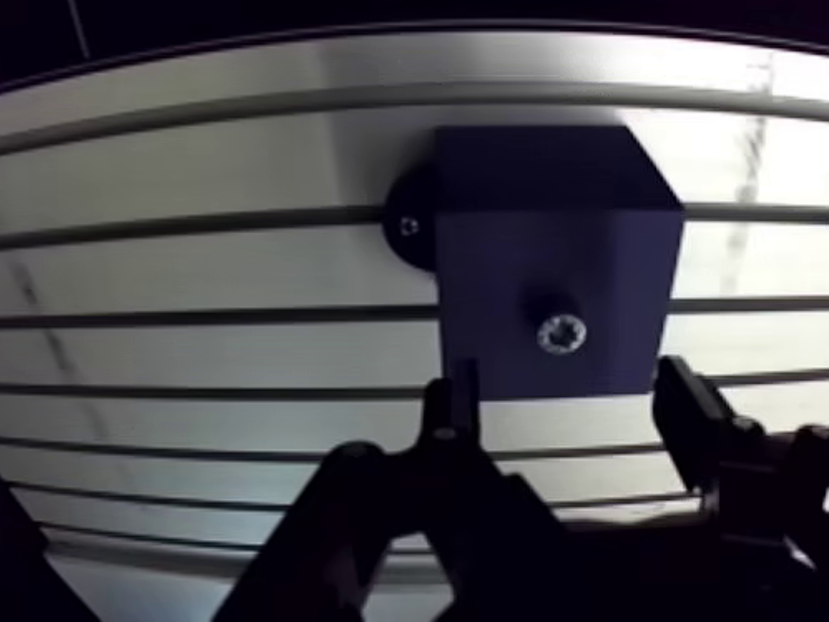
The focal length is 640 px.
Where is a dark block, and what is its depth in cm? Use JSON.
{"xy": [554, 197], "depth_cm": 18.5}
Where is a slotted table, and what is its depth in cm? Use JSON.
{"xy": [171, 197], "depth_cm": 24.7}
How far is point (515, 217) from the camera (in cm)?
17.9
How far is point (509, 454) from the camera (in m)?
0.348
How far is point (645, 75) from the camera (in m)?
0.219
